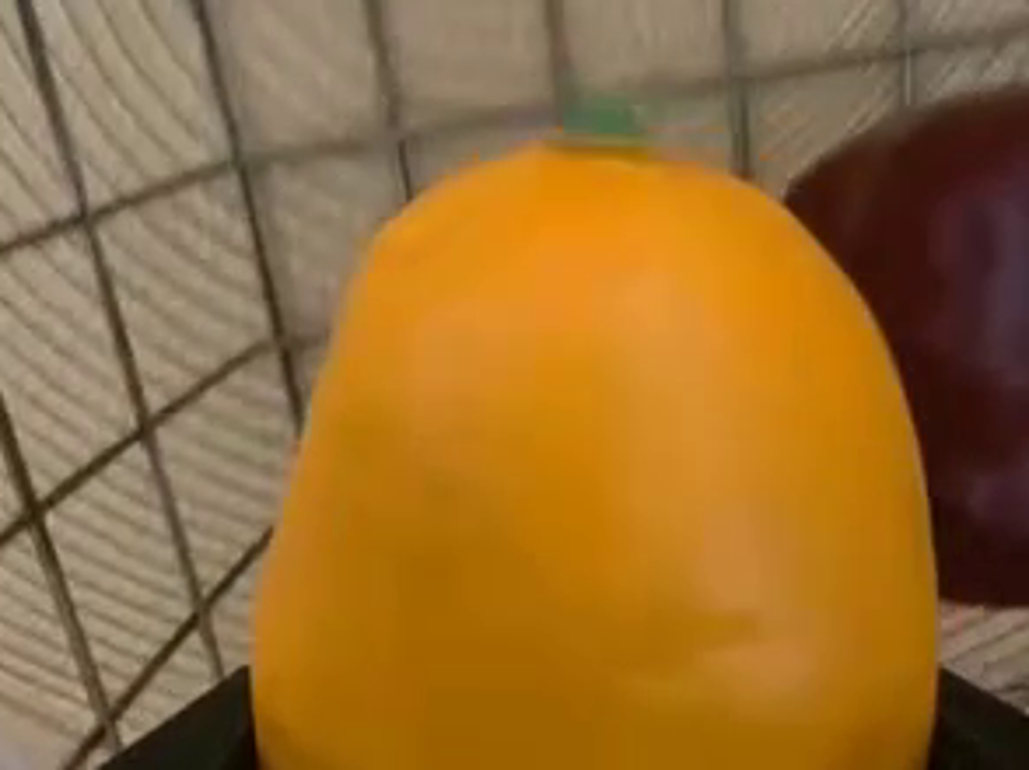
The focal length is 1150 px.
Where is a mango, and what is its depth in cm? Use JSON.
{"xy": [582, 582], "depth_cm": 8.0}
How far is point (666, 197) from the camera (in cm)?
8.5
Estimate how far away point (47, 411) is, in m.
0.199
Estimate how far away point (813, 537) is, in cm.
8.2
